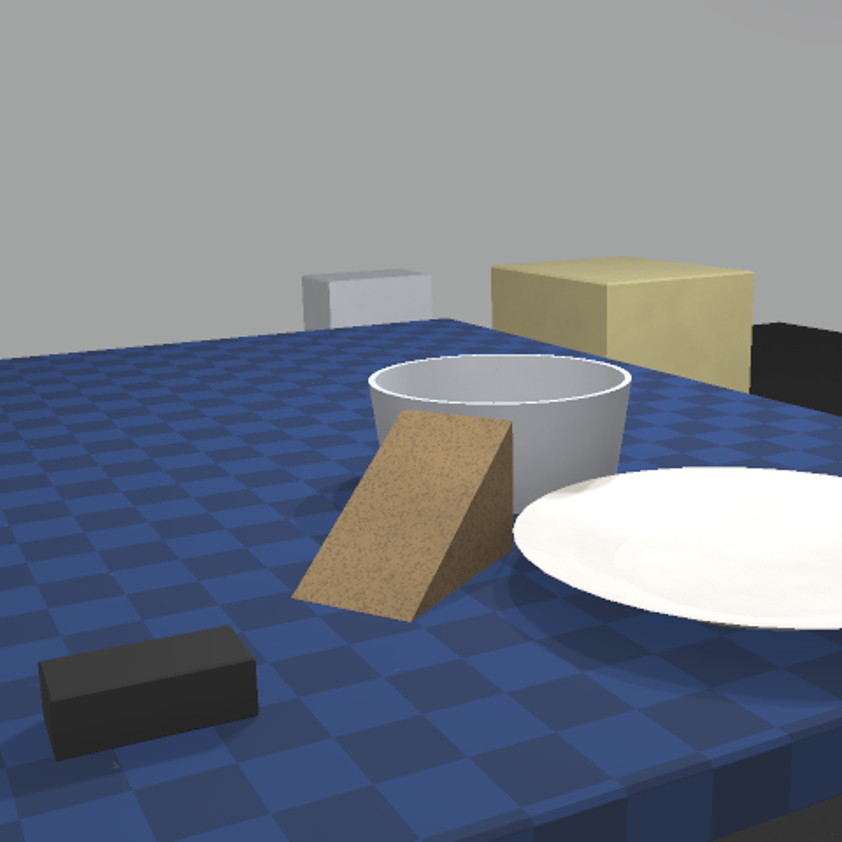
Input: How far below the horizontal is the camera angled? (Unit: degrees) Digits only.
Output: 13
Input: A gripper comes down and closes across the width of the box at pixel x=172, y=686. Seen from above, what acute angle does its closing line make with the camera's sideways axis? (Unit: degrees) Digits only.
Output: 66
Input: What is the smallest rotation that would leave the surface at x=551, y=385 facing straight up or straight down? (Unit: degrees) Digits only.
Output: 82
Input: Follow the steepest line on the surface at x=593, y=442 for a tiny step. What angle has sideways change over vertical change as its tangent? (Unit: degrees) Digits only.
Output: 8
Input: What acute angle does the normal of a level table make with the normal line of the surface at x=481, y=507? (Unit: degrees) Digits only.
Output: 89
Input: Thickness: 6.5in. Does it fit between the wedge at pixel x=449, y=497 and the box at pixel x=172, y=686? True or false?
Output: false
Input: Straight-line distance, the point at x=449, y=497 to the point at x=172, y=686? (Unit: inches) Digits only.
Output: 7.0
